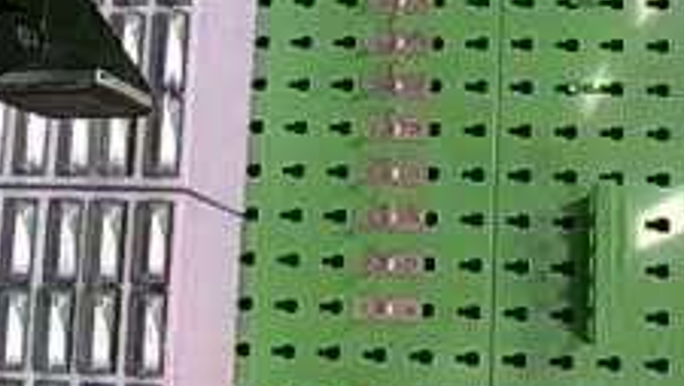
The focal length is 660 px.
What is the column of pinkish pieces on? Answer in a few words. The green surface
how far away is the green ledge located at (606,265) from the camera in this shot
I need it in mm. Roughly 593 mm
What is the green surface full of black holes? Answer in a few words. A perforated panel, like pegboard
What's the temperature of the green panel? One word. Unknown
